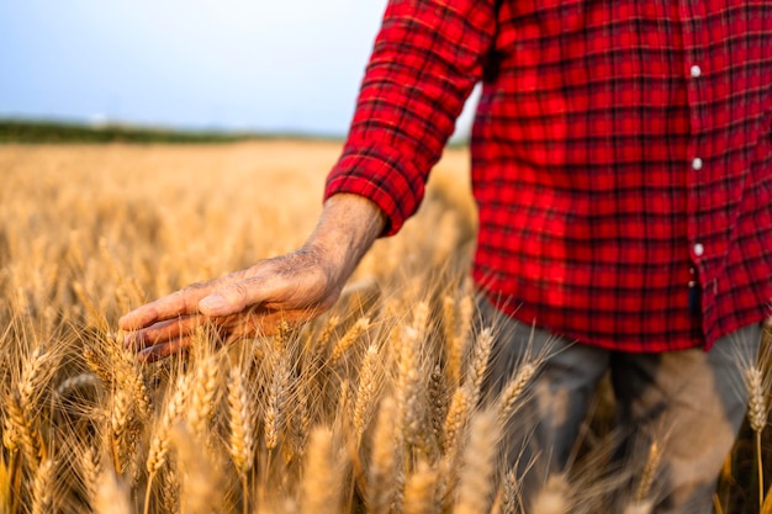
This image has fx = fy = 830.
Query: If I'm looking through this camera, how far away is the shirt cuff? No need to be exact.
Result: 99 cm.
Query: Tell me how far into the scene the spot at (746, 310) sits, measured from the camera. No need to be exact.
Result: 108 cm.
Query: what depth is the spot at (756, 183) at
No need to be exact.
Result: 108 cm.
